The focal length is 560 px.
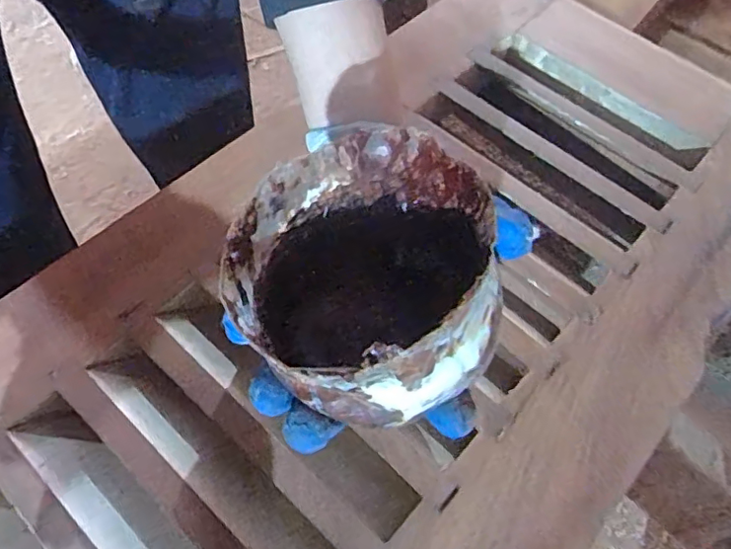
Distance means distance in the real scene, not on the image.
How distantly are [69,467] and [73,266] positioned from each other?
0.328 feet

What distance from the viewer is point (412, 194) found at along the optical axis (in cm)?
22.0

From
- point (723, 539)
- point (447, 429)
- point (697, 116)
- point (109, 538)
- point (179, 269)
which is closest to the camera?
point (447, 429)

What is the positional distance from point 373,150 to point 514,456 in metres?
0.152

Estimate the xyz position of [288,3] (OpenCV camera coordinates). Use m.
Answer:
(-0.040, -0.140, 0.288)

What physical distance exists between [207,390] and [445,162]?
0.515 feet

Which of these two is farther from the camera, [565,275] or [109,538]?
[565,275]

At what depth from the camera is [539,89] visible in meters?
0.384

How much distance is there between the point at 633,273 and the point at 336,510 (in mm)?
200

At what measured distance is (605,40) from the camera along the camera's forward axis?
0.404 m

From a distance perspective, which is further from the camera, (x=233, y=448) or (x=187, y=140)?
(x=187, y=140)

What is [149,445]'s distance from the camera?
0.825ft

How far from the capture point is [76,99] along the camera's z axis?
4.298ft

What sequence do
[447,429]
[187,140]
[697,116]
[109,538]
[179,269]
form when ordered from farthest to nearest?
[187,140]
[697,116]
[179,269]
[109,538]
[447,429]

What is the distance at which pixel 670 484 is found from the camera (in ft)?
3.103

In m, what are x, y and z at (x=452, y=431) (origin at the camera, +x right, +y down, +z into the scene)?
(0.033, 0.059, 0.209)

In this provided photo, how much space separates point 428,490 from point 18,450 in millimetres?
182

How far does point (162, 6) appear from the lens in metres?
0.467

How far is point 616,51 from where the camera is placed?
397 millimetres

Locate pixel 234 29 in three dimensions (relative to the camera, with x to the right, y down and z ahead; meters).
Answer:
(-0.131, -0.245, 0.561)

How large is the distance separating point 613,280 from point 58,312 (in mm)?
290

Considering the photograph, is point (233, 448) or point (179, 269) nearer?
point (233, 448)

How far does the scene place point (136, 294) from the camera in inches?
11.40
